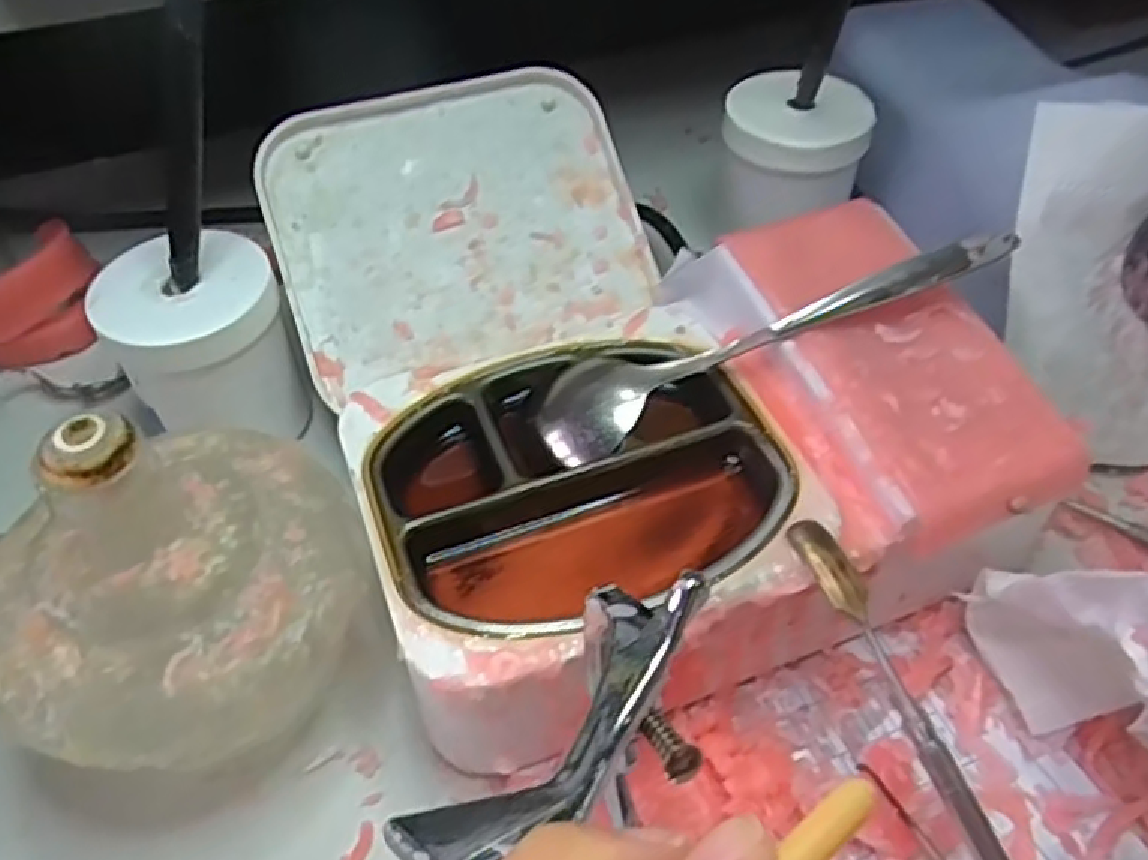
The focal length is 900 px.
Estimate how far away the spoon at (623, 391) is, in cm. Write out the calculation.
Edge pixels: (561, 464), (1016, 234)
Real size across the line of sight ≈ 15.1 cm
Size in pixels = √((1016 − 561)² + (464 − 234)²) = 510 px
Distance = focal length × real size / size in pixels = 900 × 15.1 / 510 = 26.6 cm
